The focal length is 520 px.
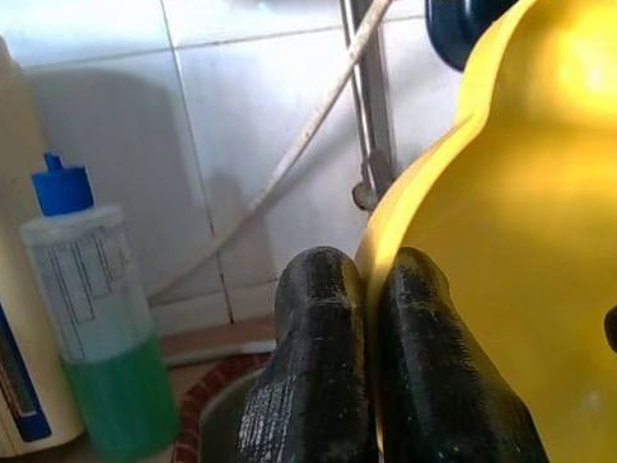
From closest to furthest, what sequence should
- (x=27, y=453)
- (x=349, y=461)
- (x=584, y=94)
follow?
(x=349, y=461) → (x=584, y=94) → (x=27, y=453)

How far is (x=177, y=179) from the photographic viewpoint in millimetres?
501

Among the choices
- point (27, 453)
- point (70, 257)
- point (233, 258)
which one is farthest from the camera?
point (233, 258)

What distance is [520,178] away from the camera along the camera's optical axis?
0.474ft

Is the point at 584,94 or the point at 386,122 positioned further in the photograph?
the point at 386,122

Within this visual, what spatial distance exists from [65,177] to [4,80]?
10.1 cm

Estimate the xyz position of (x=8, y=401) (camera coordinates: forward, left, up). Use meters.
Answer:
(0.329, 0.194, -0.110)

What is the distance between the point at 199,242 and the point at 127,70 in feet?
0.567

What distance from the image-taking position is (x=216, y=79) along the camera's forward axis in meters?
0.487

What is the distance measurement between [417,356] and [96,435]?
0.345 metres

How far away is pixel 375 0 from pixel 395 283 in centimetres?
32.6

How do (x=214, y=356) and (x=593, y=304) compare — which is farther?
(x=214, y=356)

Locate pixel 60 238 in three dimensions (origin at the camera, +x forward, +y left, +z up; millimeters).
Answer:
(308, 148, -5)

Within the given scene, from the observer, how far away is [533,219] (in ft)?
0.484

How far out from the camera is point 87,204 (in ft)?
1.073

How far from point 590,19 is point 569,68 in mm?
12

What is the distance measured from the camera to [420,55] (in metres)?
0.517

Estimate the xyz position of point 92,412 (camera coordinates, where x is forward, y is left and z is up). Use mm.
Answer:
(339, 145, -122)

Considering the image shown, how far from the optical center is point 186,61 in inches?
18.88

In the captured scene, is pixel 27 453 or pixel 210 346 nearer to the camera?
pixel 27 453

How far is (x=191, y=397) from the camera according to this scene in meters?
0.425

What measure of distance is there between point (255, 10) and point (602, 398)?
1.448 ft

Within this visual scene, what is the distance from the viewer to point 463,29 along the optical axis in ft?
1.595
